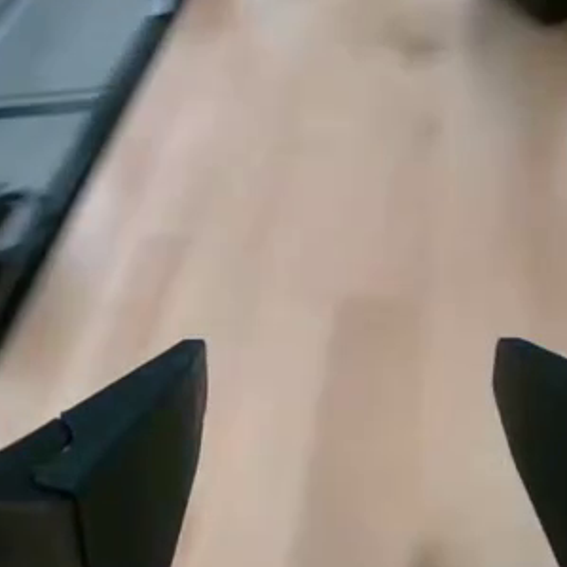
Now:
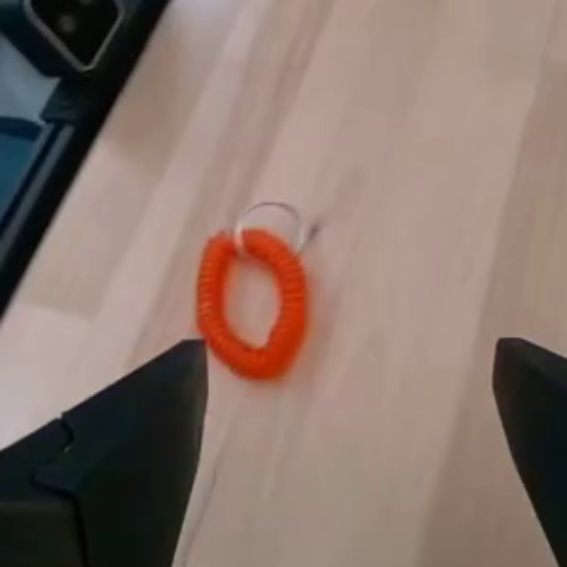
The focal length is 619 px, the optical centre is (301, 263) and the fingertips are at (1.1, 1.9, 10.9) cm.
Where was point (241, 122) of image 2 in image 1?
[116, 350]
